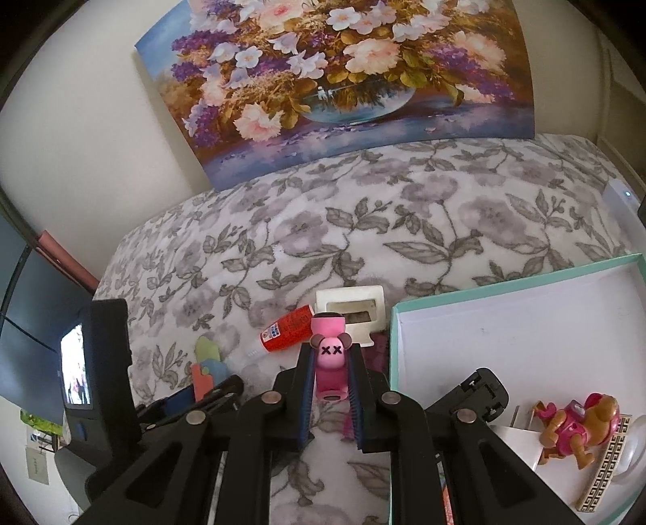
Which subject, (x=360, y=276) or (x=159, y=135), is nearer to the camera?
(x=360, y=276)

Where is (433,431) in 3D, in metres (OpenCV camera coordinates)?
(0.032, 0.045, 0.061)

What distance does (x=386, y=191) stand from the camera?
10.77 inches

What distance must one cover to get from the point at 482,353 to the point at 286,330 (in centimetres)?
15.7

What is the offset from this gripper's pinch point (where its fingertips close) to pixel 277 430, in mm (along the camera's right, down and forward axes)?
(-16, 7, -65)

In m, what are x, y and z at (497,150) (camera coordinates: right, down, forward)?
(0.239, -0.189, 0.252)

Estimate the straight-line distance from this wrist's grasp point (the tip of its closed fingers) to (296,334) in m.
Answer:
0.077

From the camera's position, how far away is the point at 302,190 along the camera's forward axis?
33.2 cm

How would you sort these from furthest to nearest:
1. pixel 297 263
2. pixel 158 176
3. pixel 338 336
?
pixel 158 176 → pixel 297 263 → pixel 338 336

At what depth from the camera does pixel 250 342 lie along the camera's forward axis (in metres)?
0.230

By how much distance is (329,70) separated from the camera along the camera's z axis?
0.817 feet

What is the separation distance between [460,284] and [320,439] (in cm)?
16.8

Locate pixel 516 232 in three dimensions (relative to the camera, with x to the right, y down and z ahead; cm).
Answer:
(18.6, -5.1, 18.8)

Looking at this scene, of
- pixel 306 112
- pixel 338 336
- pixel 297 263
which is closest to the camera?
pixel 338 336

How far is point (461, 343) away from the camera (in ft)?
0.530

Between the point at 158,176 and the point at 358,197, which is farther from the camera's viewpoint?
the point at 158,176

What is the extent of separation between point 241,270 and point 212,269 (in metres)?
0.059

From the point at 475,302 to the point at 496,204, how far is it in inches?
5.25

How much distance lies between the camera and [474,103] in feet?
0.780

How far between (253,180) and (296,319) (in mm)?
315

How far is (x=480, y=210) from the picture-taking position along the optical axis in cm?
21.5

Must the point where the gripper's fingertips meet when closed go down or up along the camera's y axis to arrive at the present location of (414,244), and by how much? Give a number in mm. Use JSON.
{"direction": "up", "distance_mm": 75}

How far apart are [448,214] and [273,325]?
0.203m

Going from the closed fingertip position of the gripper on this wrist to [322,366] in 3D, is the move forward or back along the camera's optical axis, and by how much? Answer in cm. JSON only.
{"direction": "back", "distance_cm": 1.8}

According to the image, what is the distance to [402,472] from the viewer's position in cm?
4.3

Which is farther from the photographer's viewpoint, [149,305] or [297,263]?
[149,305]

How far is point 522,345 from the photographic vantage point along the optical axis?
0.140m
